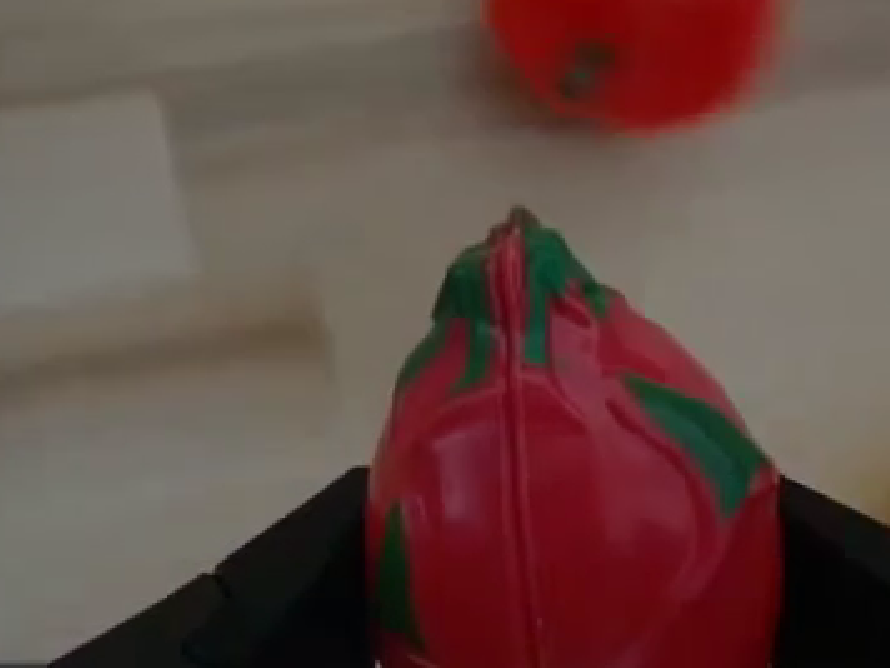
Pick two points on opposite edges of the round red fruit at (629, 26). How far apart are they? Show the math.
Actual span ≈ 5.6 cm
Edge pixels: (488, 26), (776, 26)
Span in pixels = 776 - 488 = 288 px
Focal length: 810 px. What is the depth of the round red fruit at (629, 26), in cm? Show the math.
Depth = focal length · actual span / span in pixels = 810 · 5.6 / 288 = 15.8 cm
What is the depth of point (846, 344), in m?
0.21
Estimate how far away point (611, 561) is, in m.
0.07
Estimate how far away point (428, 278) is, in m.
0.19
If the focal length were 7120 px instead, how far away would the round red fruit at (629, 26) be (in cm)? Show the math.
Depth = focal length · actual span / span in pixels = 7120 · 5.6 / 288 = 138.4 cm
